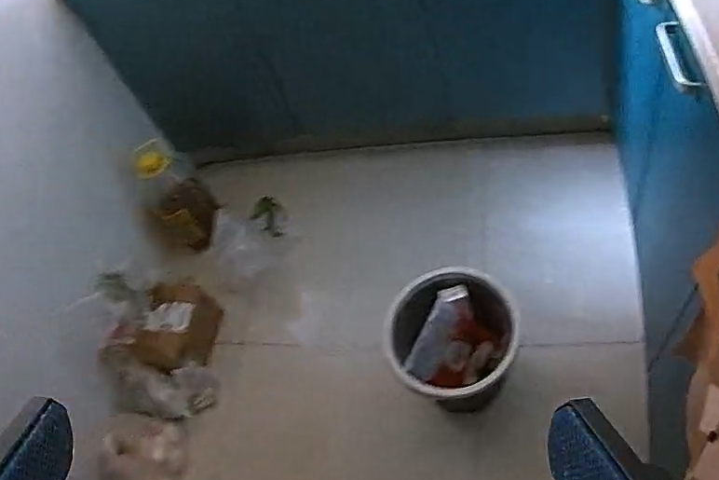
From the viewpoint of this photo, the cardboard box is 128.6 cm away.
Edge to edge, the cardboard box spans 17.6 cm.
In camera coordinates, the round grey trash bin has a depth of 102.5 cm.
